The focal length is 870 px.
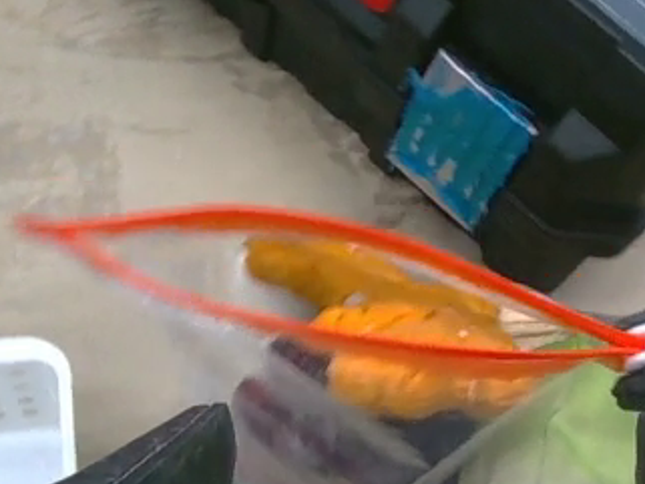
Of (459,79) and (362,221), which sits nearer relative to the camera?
(459,79)

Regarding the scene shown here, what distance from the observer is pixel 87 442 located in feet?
1.539

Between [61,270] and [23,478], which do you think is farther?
[61,270]

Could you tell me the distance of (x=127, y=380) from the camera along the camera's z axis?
48.8 cm

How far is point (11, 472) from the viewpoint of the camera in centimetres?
45.4

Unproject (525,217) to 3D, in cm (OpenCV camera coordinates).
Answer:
(10.8, -1.3, 44.9)

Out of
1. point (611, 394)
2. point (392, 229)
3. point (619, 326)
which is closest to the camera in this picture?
point (619, 326)

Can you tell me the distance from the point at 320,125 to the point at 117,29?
14.5cm

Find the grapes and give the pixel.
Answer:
(306, 478)

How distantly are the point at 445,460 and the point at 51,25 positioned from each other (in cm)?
45.7

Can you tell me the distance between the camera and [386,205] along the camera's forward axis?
568 mm

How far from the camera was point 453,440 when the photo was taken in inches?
9.17

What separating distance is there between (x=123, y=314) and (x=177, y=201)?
0.267 feet

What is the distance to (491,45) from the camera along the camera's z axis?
1.415ft

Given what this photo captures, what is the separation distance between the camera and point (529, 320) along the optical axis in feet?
0.691

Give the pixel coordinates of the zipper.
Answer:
[216,211]

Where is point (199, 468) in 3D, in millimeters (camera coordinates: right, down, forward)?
(-18, 34, 132)

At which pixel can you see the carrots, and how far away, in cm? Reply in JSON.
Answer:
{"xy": [386, 386], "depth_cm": 21.6}

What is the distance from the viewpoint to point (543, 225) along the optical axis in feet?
1.463

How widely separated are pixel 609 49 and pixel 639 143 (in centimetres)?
4.7
